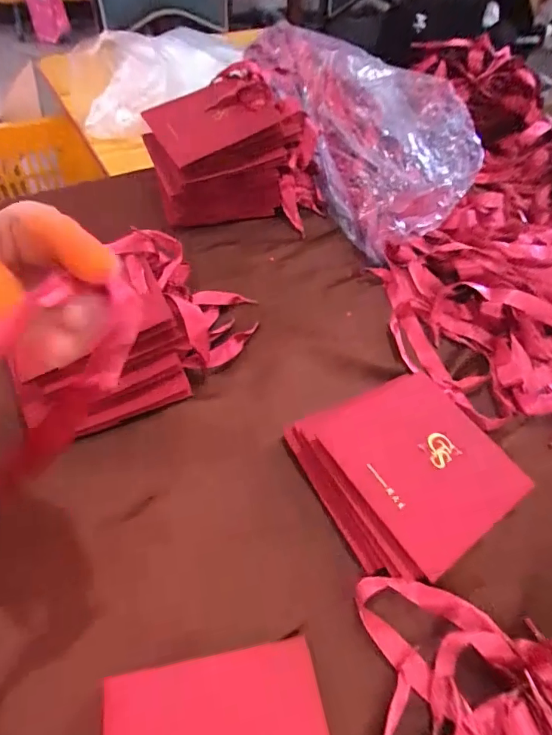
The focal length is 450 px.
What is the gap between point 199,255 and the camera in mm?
556

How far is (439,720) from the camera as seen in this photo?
308 mm

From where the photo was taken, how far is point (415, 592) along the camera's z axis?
0.349m

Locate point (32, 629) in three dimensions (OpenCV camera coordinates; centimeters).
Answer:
(-17.4, 18.8, 32.2)

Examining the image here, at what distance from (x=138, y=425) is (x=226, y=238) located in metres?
0.281

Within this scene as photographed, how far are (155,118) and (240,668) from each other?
0.631 m

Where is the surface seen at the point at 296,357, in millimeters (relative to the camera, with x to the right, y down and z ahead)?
(22, -11, 481)

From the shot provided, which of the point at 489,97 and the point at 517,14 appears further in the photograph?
the point at 517,14

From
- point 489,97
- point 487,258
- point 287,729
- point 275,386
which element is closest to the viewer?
point 287,729

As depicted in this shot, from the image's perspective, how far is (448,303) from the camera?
0.516 metres

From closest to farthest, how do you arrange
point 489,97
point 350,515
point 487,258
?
1. point 350,515
2. point 487,258
3. point 489,97

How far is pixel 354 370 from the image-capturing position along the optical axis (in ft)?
1.540

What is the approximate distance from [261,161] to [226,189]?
0.176ft

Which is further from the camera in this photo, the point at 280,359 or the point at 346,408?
the point at 280,359

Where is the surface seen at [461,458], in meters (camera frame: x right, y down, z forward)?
(0.160, 0.079, 0.389)

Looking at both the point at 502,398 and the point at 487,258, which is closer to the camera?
the point at 502,398

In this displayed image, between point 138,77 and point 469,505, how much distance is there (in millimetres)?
832

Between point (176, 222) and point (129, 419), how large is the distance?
0.947 feet

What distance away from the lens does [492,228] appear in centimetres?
56.0

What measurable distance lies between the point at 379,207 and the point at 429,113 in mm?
215

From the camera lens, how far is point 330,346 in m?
0.493

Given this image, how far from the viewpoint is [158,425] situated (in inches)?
16.36

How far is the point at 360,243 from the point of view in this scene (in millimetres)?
568
